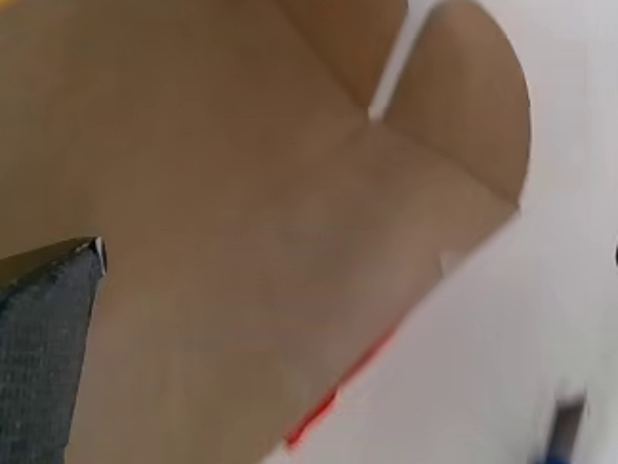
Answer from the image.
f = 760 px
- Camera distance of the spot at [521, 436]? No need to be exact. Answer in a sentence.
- The spot at [521, 436] has a depth from the camera of 22 cm.
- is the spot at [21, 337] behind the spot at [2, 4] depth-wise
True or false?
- False.
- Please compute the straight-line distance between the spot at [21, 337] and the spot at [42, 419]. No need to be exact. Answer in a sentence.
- The 3D distance between the spot at [21, 337] and the spot at [42, 419] comes to 1 cm.
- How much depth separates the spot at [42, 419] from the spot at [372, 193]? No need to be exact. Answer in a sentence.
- From the camera, the spot at [372, 193] is more distant than the spot at [42, 419] by 14 cm.
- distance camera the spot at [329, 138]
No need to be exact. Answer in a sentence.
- The distance from the camera to the spot at [329, 138] is 23 cm.
